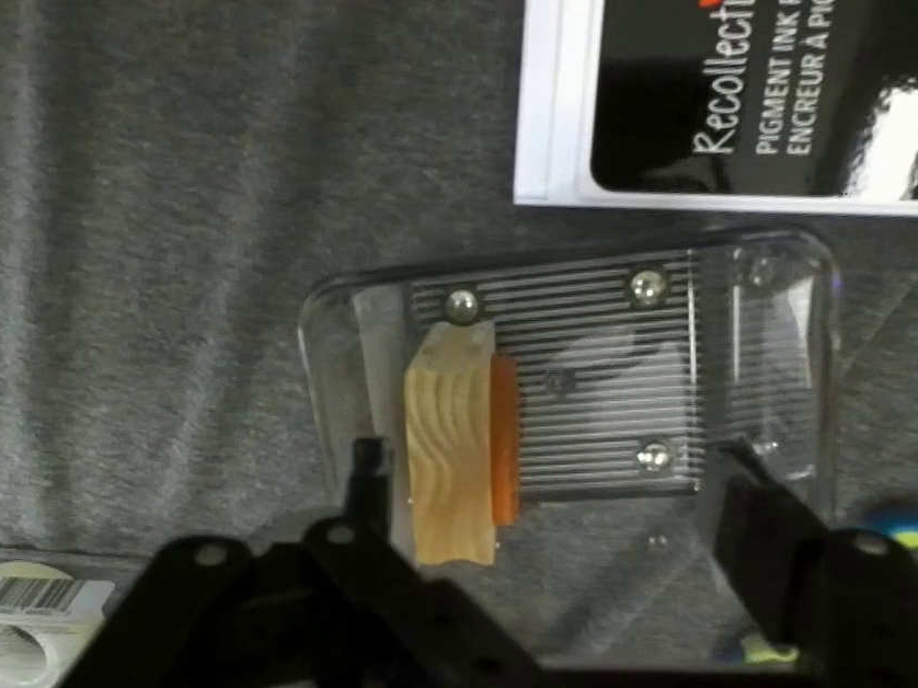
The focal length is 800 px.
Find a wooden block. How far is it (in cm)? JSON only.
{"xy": [452, 450], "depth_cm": 19.0}
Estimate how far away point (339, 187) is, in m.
0.230
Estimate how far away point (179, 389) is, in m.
0.260
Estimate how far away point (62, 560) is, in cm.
28.9
